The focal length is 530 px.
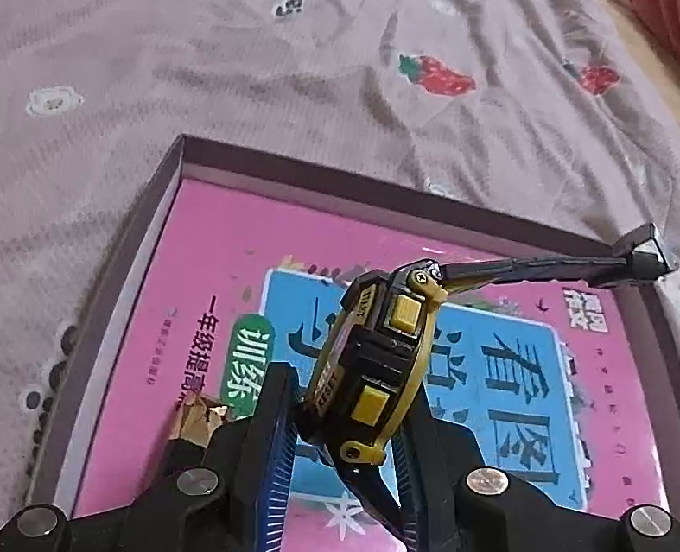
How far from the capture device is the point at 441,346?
0.871ft

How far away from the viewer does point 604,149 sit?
1.523 feet

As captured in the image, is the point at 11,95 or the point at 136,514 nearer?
the point at 136,514

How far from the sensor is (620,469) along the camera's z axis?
245 mm

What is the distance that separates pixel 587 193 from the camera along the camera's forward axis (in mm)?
396

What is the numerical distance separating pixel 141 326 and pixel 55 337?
0.040 meters

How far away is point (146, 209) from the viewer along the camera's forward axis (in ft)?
0.788

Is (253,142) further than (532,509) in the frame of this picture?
Yes

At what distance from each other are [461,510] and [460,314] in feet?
0.705

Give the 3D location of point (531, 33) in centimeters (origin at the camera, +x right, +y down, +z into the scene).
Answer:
(23.6, -29.6, 57.7)

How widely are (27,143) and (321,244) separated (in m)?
0.182

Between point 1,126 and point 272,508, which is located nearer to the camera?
point 272,508

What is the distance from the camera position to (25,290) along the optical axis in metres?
0.218

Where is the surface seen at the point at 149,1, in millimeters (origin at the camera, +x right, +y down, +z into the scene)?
(-160, -226, 382)

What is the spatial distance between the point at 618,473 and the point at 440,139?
0.856 ft

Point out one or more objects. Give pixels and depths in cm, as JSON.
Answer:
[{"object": "shallow purple tray", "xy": [150, 246], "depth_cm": 24.9}, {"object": "pink book", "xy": [539, 428], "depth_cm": 25.1}]

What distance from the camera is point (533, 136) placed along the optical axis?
42.6 cm

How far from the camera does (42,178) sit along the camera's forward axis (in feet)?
0.832
